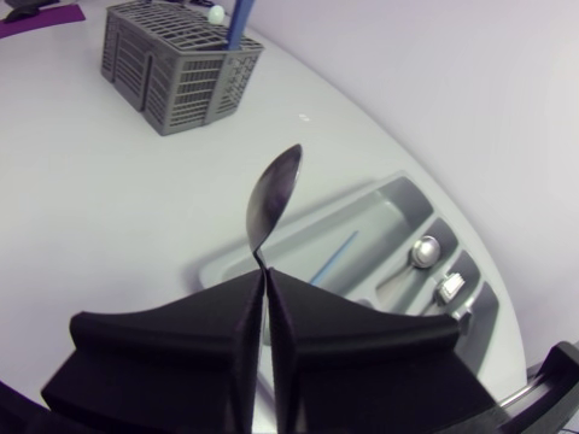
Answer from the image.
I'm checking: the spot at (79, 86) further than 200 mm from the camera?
Yes
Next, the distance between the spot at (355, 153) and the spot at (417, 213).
168 mm
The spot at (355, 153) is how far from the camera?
496 mm
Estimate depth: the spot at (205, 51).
249 mm
